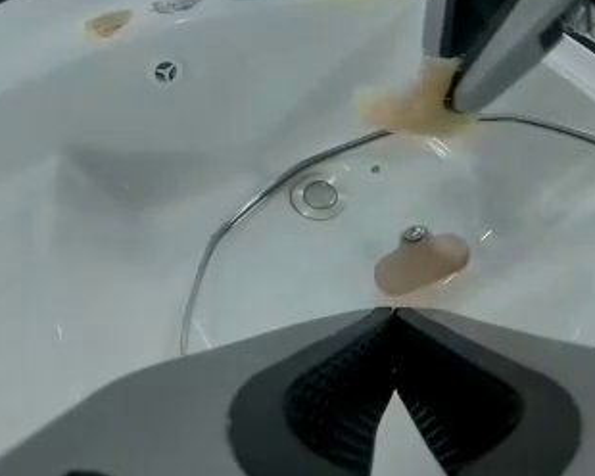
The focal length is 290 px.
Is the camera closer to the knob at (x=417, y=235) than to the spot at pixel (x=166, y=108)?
yes

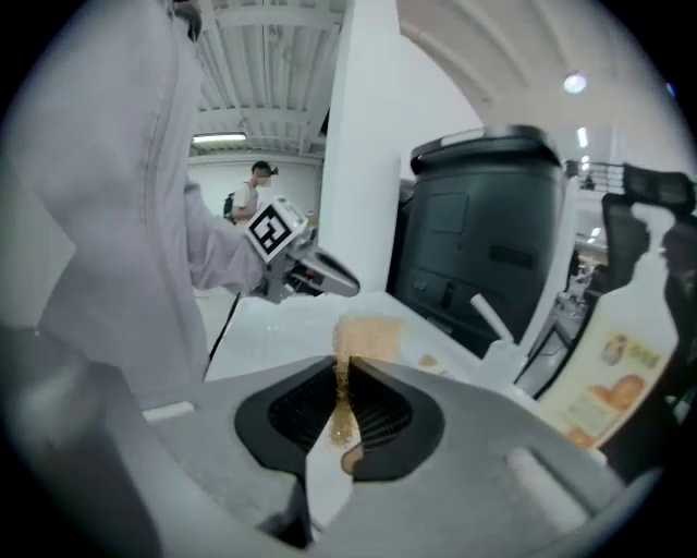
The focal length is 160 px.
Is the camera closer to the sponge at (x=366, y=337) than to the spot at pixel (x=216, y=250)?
yes

